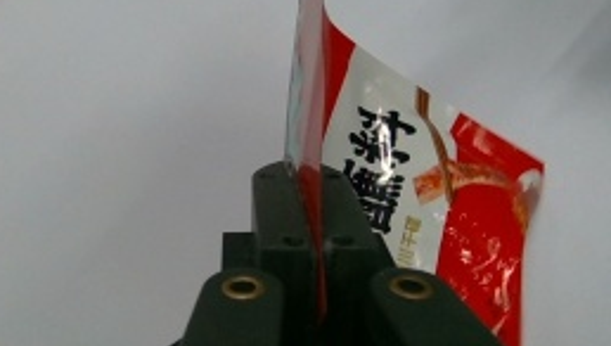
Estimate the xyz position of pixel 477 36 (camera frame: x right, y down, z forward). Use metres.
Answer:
(0.102, -0.082, 0.323)

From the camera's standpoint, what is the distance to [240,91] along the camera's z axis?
30.4 cm

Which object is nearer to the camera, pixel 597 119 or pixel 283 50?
pixel 597 119

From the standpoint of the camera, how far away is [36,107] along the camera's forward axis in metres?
0.300

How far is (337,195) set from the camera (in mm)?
109

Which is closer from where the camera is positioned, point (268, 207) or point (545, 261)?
point (268, 207)

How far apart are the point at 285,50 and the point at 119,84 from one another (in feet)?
0.347

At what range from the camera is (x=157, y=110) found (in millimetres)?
298

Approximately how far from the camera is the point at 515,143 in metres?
0.282

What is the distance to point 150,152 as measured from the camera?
28.2 cm

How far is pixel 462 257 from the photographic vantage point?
0.756 feet

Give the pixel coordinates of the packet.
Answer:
(415,186)

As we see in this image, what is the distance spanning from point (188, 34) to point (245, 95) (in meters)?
0.068

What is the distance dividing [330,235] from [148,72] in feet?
0.851

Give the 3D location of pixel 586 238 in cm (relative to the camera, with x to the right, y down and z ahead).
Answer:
(12.8, 3.0, 25.3)

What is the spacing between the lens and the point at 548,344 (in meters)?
0.228

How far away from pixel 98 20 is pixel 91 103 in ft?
0.247

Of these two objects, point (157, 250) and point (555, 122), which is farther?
point (555, 122)
